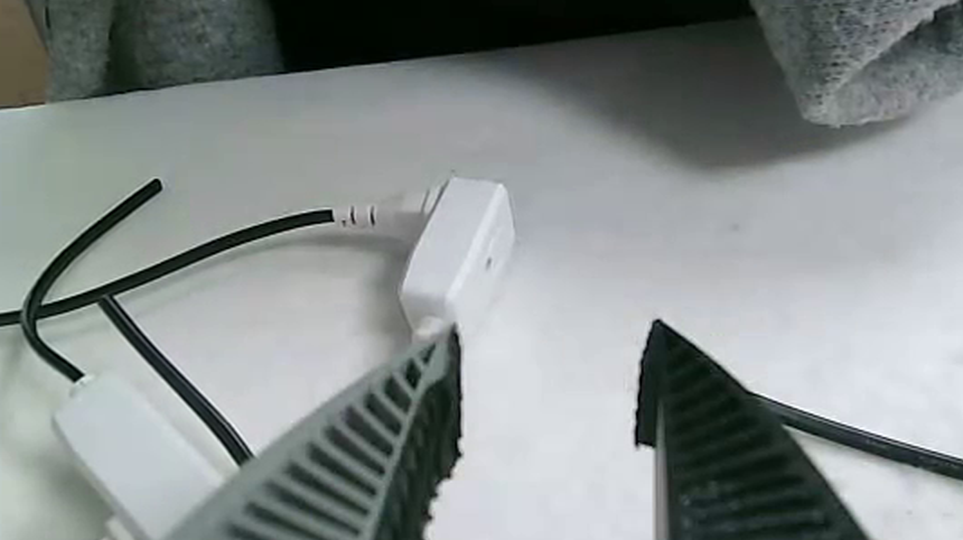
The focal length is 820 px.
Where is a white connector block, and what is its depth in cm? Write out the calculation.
Pixel: (461, 255)
Opposite edges: (416, 244), (501, 276)
Apparent size = √((501 - 416)² + (276 - 244)²) = 91 px
Real size ≈ 2.8 cm
Distance from the camera = focal length · real size / apparent size = 820 · 2.8 / 91 = 25.2 cm
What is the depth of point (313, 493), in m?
0.094
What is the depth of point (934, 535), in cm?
18.4
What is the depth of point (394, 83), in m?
0.330
